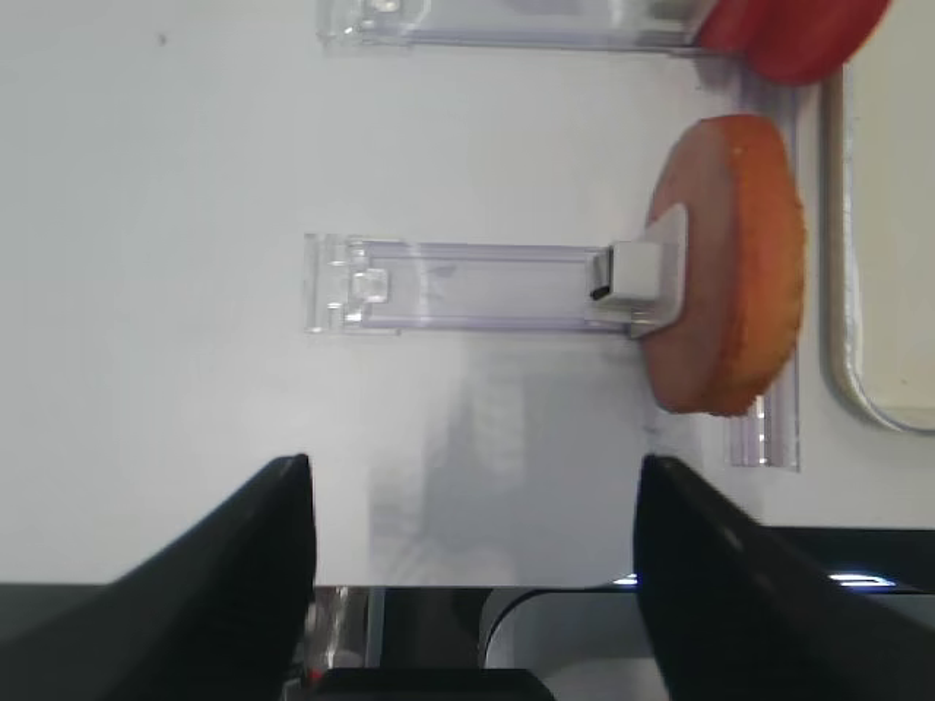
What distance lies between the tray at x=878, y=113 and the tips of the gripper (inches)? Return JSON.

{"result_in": 10.3}

